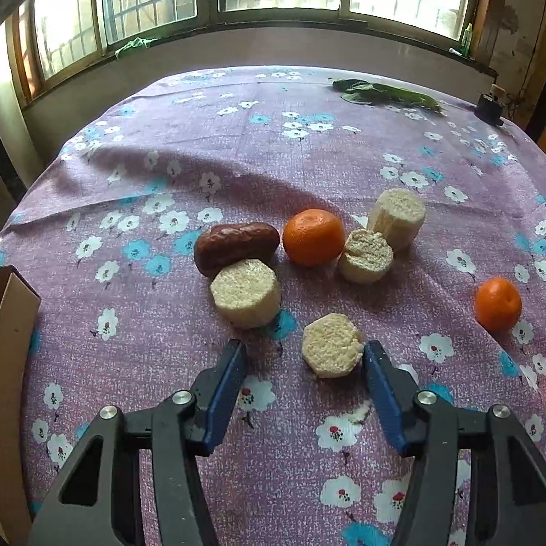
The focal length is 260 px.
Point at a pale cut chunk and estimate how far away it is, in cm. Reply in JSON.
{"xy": [332, 345], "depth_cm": 11.6}
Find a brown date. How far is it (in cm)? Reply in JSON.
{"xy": [235, 245], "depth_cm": 13.2}
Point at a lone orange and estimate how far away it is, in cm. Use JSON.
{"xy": [498, 303], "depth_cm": 12.4}
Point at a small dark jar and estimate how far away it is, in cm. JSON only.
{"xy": [489, 106], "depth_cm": 35.8}
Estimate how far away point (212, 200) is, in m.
0.19
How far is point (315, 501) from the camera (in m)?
0.09
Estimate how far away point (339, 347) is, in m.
0.12
